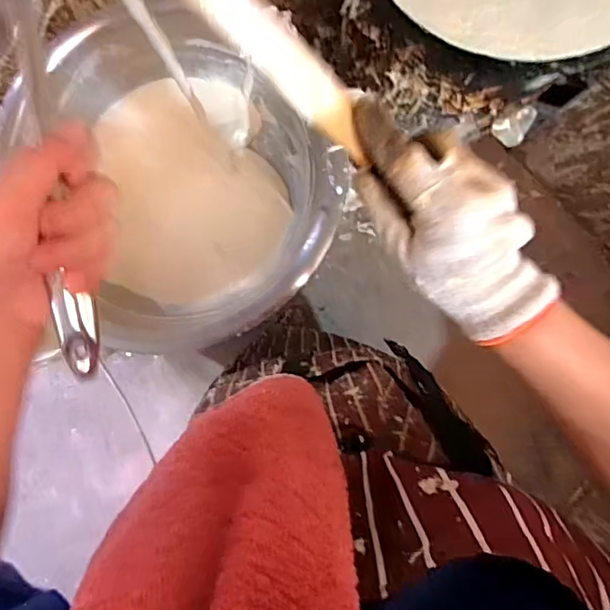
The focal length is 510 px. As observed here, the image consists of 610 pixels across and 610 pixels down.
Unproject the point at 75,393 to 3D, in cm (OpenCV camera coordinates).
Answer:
(-68.7, 25.7, 146.5)

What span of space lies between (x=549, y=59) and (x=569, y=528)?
507 mm

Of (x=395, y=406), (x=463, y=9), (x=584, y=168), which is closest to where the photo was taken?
(x=395, y=406)

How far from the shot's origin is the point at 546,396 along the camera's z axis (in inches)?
13.97

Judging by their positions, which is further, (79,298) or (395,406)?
(395,406)

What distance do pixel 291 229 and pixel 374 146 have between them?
513 mm

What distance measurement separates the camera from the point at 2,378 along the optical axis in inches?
9.93

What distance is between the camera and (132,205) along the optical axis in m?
0.790

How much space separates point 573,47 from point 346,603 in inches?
24.56

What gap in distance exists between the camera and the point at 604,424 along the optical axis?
0.341 metres

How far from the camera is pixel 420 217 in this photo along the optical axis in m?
0.317

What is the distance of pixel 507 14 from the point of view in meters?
0.585

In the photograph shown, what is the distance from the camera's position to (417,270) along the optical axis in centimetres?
33.3

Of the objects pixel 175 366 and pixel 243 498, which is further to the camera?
pixel 175 366

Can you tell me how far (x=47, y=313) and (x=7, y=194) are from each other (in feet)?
0.218

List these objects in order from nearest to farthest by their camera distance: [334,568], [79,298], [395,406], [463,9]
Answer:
[334,568]
[79,298]
[395,406]
[463,9]

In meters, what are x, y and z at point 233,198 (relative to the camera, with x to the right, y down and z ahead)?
(-0.122, -0.179, 0.807)

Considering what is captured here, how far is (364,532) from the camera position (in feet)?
0.941

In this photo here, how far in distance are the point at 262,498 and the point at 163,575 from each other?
0.054 meters

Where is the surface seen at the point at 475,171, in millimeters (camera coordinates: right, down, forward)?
(102, -85, 321)

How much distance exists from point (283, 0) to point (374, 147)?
106.6 centimetres

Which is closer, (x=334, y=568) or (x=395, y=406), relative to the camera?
(x=334, y=568)

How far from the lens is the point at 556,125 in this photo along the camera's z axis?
3.742 feet
